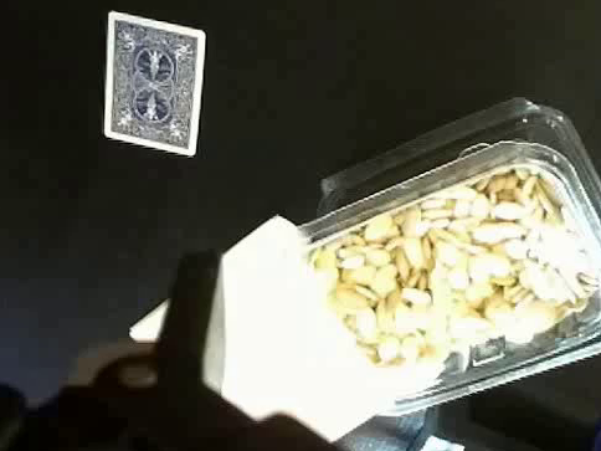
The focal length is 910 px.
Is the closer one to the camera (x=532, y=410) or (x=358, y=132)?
(x=358, y=132)

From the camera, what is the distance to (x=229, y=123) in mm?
596

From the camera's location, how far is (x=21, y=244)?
68.8 centimetres

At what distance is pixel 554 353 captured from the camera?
552 mm

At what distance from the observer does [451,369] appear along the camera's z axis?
59.0 centimetres

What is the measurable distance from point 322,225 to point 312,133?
63mm

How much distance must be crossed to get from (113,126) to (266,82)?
4.56 inches

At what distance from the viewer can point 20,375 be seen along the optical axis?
29.98 inches

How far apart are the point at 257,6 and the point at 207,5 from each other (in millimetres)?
32

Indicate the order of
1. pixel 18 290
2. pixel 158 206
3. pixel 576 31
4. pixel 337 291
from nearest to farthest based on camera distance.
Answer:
pixel 576 31
pixel 337 291
pixel 158 206
pixel 18 290

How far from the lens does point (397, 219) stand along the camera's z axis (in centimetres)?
54.8

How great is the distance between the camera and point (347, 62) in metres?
0.556

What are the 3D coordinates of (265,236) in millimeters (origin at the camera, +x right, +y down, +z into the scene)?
(-24, 7, 629)

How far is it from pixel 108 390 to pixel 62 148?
0.546m

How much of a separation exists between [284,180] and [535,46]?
185 mm

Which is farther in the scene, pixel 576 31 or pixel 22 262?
pixel 22 262

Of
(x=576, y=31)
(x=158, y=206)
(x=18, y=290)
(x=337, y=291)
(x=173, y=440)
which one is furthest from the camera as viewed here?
(x=18, y=290)

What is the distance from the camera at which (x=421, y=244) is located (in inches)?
21.74

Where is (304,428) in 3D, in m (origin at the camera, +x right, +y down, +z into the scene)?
(0.000, 0.022, 0.099)

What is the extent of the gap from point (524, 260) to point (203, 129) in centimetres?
22.3

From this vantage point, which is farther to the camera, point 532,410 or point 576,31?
point 532,410

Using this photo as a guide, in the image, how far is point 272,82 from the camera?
1.883 ft

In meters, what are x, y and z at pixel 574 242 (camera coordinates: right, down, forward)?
(0.158, 0.010, 0.525)
